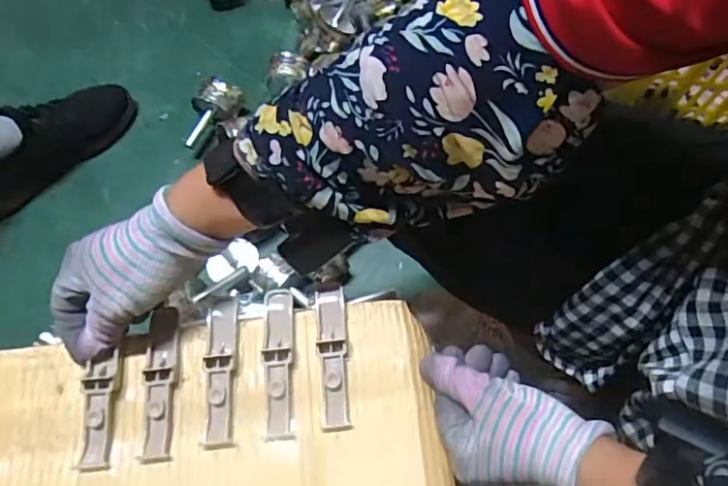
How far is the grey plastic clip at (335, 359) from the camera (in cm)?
38.7
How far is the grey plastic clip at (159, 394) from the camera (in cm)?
38.1
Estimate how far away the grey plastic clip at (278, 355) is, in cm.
38.6
